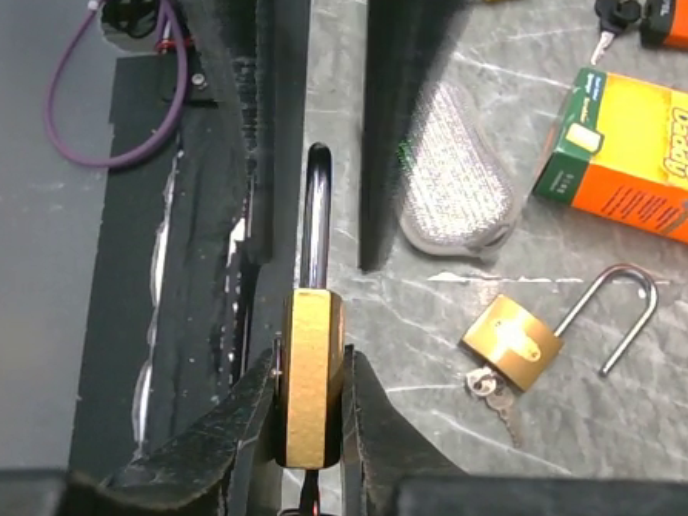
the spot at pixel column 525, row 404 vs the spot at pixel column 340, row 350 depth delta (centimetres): 30.3
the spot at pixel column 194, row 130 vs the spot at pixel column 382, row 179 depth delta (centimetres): 38.0
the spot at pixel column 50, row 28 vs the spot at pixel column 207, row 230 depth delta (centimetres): 7.7
